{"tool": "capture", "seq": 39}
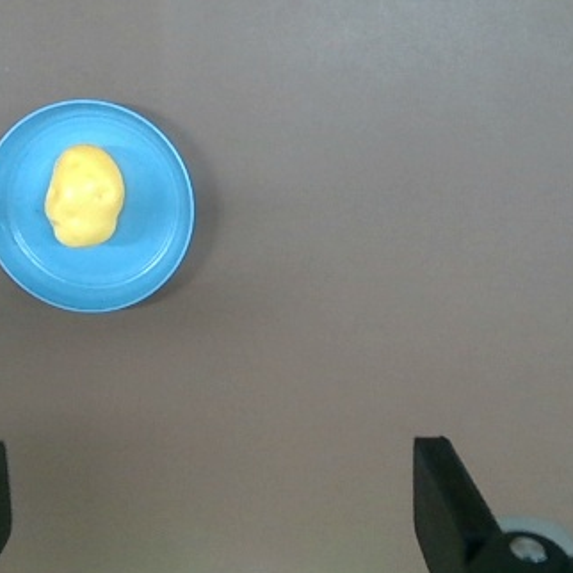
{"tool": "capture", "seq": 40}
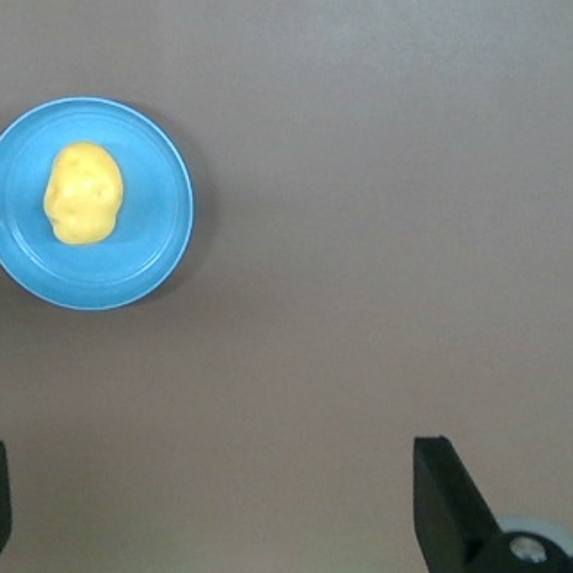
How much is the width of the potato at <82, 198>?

66 millimeters

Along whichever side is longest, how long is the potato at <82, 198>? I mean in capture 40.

93 millimeters

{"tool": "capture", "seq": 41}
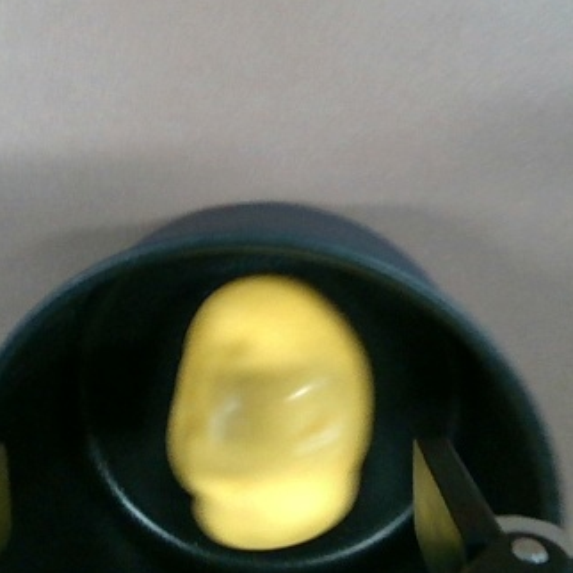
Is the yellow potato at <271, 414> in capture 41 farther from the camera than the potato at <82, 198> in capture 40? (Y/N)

N

